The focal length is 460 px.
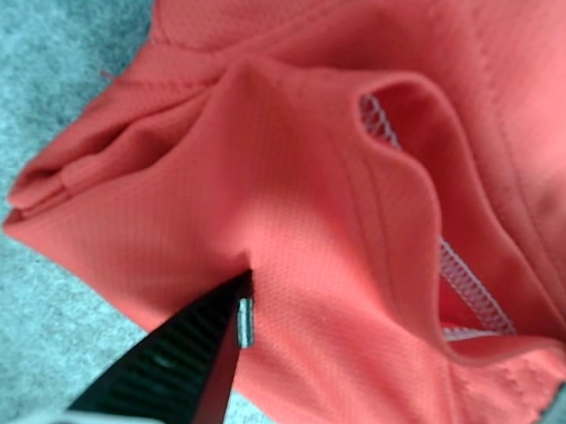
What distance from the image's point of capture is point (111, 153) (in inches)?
4.00

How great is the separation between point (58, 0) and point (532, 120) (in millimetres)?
108

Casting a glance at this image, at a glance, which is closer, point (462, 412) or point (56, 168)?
point (56, 168)

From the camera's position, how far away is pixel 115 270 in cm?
11.0

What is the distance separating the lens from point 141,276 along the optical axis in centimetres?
11.1

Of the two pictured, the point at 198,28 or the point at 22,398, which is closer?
the point at 198,28

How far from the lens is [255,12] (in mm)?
99

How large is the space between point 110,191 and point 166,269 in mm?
23

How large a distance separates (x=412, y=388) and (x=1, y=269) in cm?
11.1

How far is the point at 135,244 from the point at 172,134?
1.06 inches

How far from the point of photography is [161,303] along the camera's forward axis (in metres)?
0.12

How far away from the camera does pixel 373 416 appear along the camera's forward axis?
0.409 feet

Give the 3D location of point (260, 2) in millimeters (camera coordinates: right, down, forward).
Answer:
(-5, -44, 99)

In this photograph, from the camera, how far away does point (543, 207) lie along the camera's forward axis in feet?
0.38

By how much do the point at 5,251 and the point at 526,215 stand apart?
0.13 meters

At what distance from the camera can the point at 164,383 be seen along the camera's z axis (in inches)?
3.43

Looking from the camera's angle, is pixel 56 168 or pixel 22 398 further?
pixel 22 398

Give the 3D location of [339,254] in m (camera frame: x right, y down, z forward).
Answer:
(0.014, 0.010, 0.113)

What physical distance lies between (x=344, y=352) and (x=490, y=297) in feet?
0.13

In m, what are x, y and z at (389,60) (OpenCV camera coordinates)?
(0.023, -0.033, 0.102)

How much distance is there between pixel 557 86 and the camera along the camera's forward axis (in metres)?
0.10
